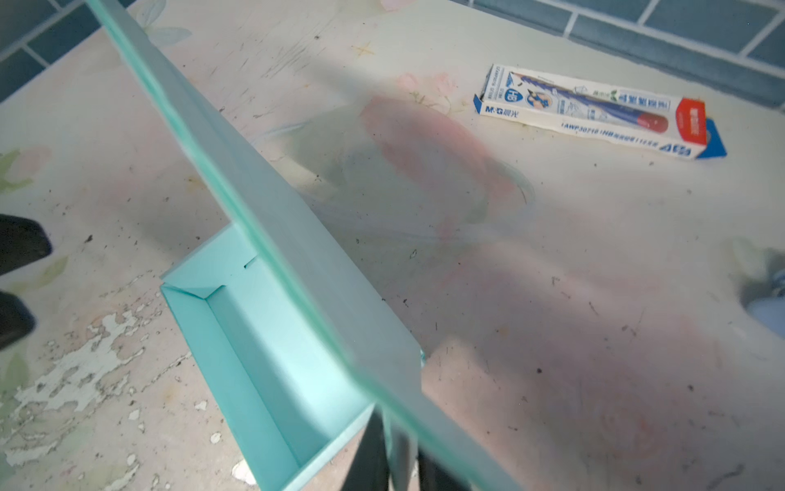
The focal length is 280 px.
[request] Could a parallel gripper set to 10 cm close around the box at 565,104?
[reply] yep
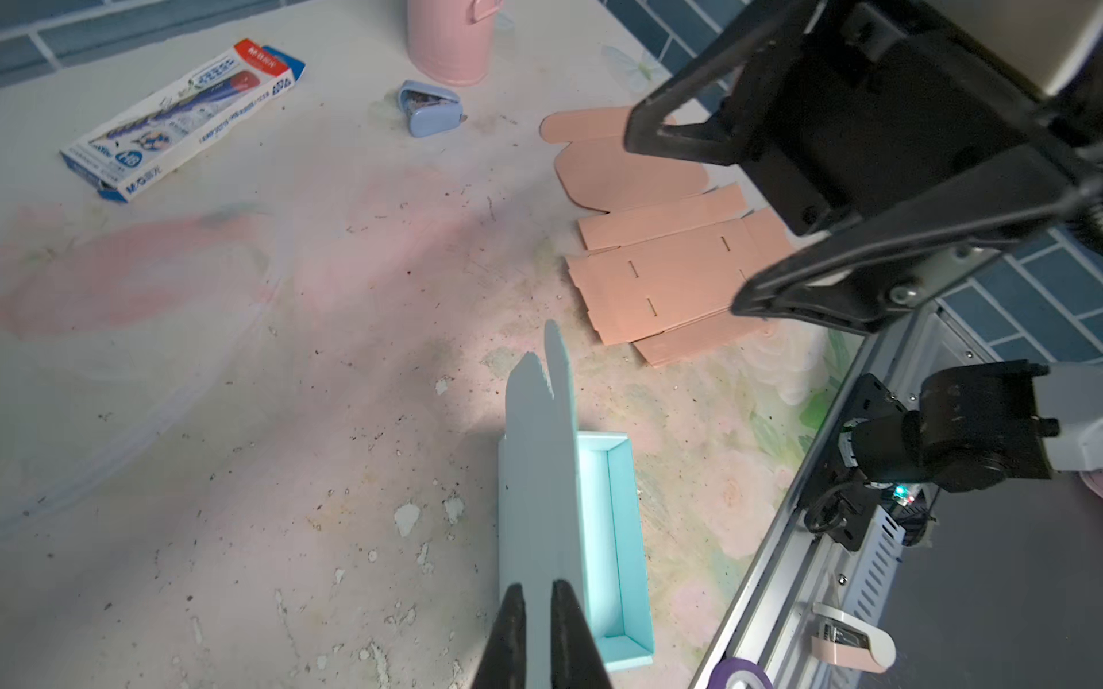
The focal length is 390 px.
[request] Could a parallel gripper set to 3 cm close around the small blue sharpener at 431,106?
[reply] nope
